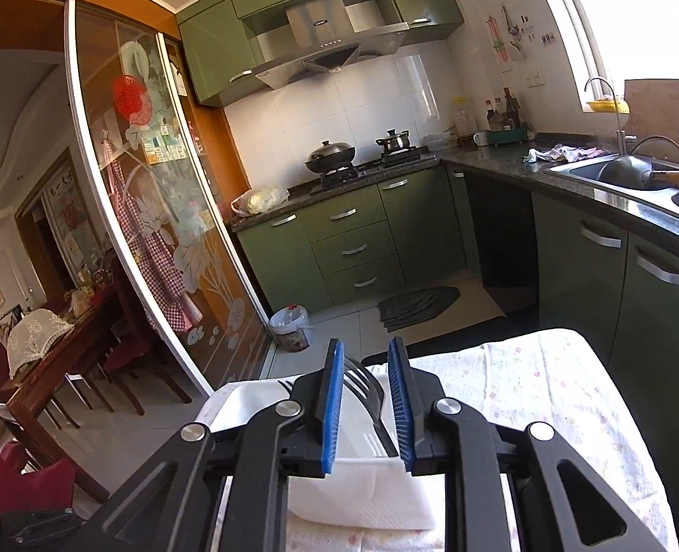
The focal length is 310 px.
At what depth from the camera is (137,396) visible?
1875 mm

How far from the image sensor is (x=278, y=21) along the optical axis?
1.572 metres

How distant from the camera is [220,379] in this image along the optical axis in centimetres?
125.7

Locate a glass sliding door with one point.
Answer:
[162,194]

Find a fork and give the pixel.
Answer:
[362, 379]

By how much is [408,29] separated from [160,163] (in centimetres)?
151.1

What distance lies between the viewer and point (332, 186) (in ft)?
5.593

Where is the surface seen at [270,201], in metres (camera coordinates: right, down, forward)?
(-0.413, -0.443, 1.774)

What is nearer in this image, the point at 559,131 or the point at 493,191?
the point at 493,191

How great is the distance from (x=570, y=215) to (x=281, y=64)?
163.3cm

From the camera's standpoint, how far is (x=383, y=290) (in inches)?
75.85

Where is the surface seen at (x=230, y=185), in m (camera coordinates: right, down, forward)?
(-0.743, -0.607, 1.930)

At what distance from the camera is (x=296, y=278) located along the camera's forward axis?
1.893 meters

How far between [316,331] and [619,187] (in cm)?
177.2

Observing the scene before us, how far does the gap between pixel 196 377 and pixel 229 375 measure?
276 millimetres

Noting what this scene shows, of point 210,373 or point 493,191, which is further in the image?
point 210,373

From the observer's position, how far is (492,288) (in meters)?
1.438

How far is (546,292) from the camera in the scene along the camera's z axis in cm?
83.6

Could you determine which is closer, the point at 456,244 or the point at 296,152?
the point at 456,244
